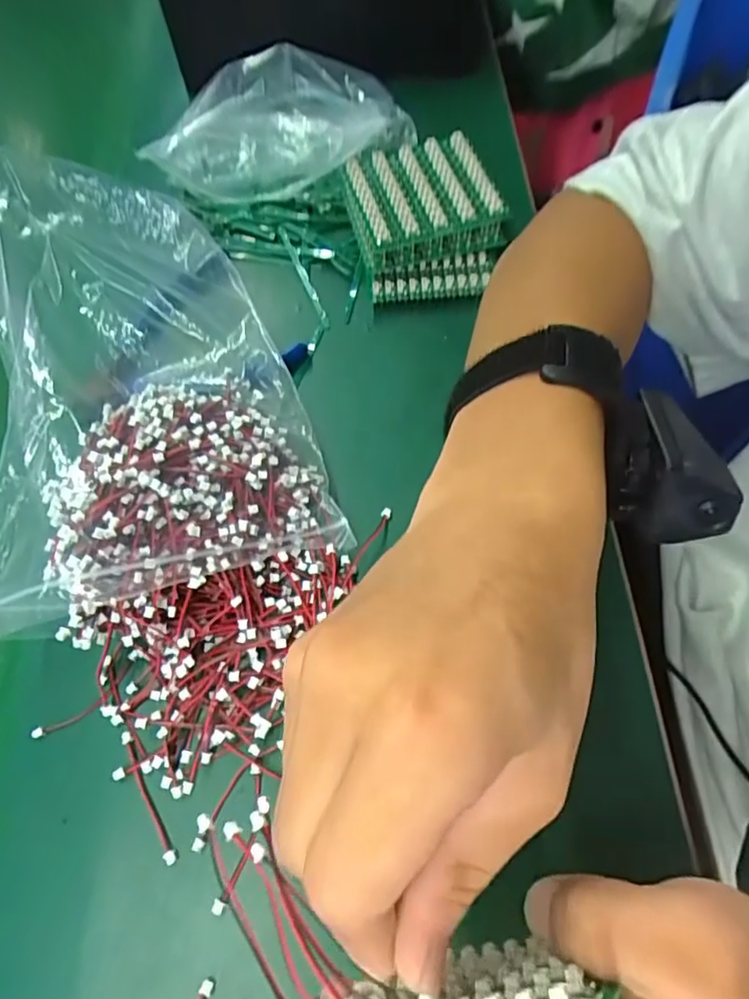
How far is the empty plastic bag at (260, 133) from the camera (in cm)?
40.8
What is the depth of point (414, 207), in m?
0.368
